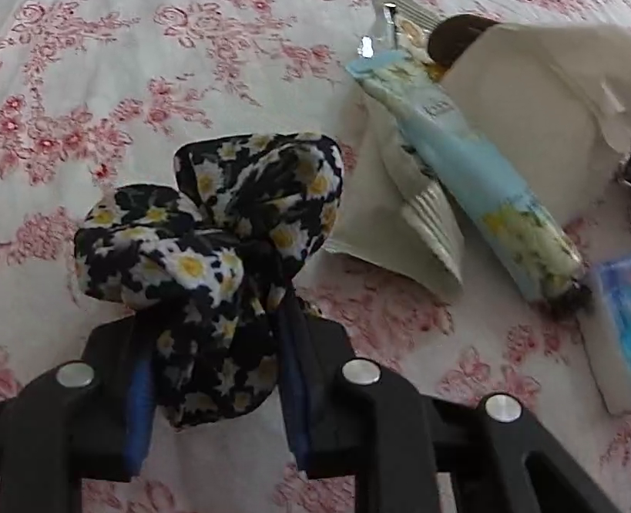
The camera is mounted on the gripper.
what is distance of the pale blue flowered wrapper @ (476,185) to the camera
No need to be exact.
0.14 metres
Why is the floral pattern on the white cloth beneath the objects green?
The pattern is pinkish red, not green.
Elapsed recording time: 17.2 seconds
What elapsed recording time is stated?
The stated elapsed recording time is 17.2 seconds.
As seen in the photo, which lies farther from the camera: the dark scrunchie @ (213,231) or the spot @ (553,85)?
The spot @ (553,85)
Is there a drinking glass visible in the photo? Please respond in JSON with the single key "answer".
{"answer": "no"}
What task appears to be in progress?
The gripper appears to be picking up or moving a piece of floral fabric.
